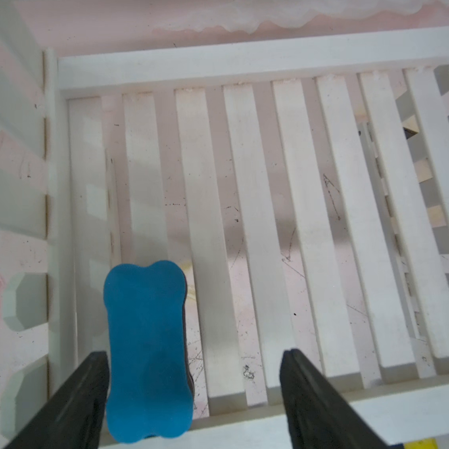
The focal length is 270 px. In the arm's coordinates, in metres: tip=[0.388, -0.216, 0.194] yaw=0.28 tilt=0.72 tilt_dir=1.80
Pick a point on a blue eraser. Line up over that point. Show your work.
Blue eraser: pixel (148, 408)
Where the gripper would land: (193, 349)
Offset right in the picture ≈ -0.019 m
Offset up in the picture ≈ -0.022 m
Picture right, in the arm's axes = (cos(yaw), sin(yaw)) = (cos(0.28), sin(0.28)) = (0.961, 0.276)
Picture up, in the arm's axes = (-sin(yaw), cos(yaw)) = (-0.276, 0.961)
Move = offset right * picture right + offset up * picture up = -0.019 * (0.961, 0.276) + (-0.022) * (-0.276, 0.961) = (-0.012, -0.026) m
Goal = tip + move = (0.388, -0.216) + (-0.012, -0.026) = (0.376, -0.242) m
Distance to move = sqrt((-0.012)^2 + (-0.026)^2) = 0.029 m
Lined up before moving (within 0.02 m)? 0.029 >= 0.02, so no
